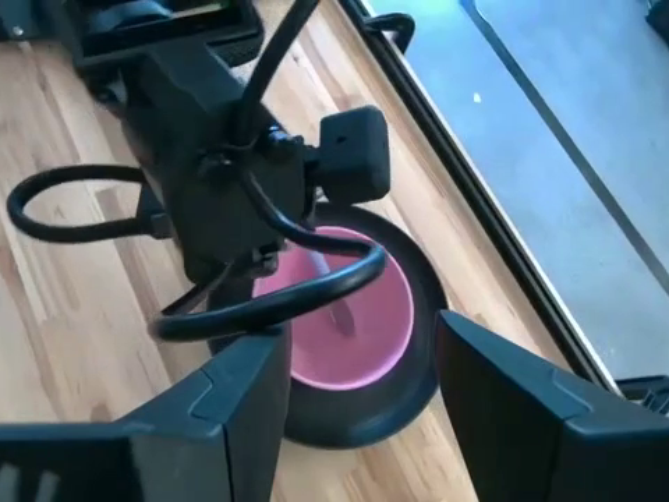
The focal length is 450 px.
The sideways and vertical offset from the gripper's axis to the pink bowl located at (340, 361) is 0.5 centimeters to the right and 20.3 centimeters down.
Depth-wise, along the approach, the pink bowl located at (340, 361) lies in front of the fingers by 28.5 centimeters.
